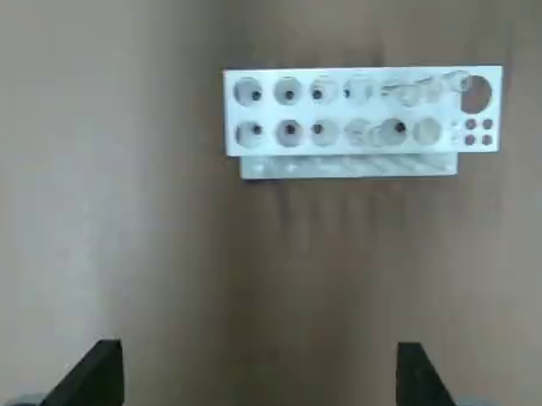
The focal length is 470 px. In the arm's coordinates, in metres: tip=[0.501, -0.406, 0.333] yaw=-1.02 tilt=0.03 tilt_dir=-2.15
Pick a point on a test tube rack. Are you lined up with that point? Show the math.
Test tube rack: at (363, 111)
Going straight down, the gripper lands at: (280, 197)
Gap right in the picture ≈ 0.069 m
Gap up in the picture ≈ 0.084 m
Picture right, in the arm's axes = (cos(yaw), sin(yaw)) = (cos(-1.02), sin(-1.02)) = (0.523, -0.852)
Picture up, in the arm's axes = (-sin(yaw), cos(yaw)) = (0.852, 0.523)
Move = gap right · picture right + gap up · picture up = 0.069 · (0.523, -0.852) + 0.084 · (0.852, 0.523) = (0.108, -0.015) m
New position = tip + move = (0.501, -0.406) + (0.108, -0.015) = (0.609, -0.421) m
Distance to move = √(0.108² + (-0.015)²) = 0.109 m
Lined up (within 0.02 m)? 0.109 ≥ 0.02, so no
